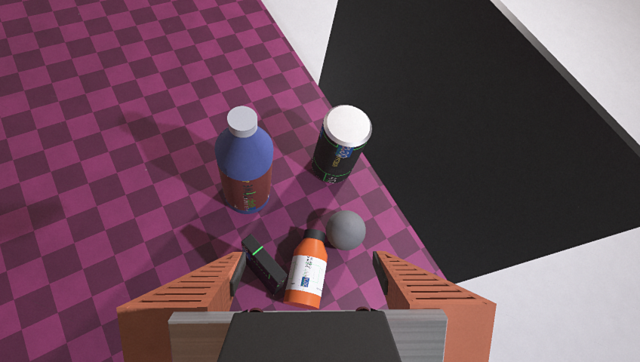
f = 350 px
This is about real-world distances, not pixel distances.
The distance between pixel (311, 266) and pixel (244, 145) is 0.181 m.
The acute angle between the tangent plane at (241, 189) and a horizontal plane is 90°.
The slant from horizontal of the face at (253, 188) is 90°.
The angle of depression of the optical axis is 63°.
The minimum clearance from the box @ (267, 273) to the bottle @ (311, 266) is 0.005 m.
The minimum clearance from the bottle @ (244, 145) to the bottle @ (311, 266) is 0.071 m.
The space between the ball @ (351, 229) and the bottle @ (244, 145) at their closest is 0.093 m.
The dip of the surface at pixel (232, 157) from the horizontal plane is 62°.
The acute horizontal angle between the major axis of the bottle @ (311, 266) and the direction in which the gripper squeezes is 79°.
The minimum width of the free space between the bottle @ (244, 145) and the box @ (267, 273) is 0.061 m.
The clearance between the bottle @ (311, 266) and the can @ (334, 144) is 0.091 m.
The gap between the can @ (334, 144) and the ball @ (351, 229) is 0.056 m.
